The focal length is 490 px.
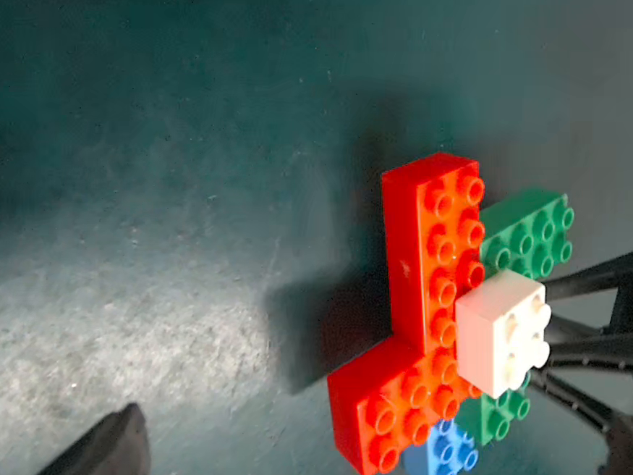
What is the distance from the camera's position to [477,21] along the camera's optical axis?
19.7cm

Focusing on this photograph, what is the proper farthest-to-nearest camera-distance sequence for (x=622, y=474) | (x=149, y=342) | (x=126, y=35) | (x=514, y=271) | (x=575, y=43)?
(x=575, y=43)
(x=514, y=271)
(x=149, y=342)
(x=126, y=35)
(x=622, y=474)

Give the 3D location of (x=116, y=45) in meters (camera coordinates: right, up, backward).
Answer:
(-0.052, 0.048, -0.131)

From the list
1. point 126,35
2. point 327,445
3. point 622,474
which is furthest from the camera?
point 327,445

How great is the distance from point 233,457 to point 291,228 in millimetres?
81

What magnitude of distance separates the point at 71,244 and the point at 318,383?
10.6 cm

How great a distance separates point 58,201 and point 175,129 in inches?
1.34

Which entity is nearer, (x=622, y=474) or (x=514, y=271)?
(x=622, y=474)

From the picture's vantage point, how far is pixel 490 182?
230 millimetres

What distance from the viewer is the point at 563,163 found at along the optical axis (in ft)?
0.86

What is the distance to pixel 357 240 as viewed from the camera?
0.637 ft

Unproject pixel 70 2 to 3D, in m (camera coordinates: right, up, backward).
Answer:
(-0.060, 0.055, -0.123)

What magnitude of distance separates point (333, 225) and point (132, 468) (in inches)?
3.98

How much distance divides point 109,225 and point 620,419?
132mm

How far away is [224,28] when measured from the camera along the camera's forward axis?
144 millimetres

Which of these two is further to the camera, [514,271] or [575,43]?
[575,43]

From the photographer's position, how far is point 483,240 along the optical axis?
180mm

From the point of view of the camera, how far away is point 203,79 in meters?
0.14

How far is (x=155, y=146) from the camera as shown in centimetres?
14.4

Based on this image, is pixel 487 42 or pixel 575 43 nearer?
pixel 487 42

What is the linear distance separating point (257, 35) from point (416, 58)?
6.8cm

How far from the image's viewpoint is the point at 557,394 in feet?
0.86

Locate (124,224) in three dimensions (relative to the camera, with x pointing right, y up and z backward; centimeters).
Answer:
(-5.3, 0.5, -14.6)
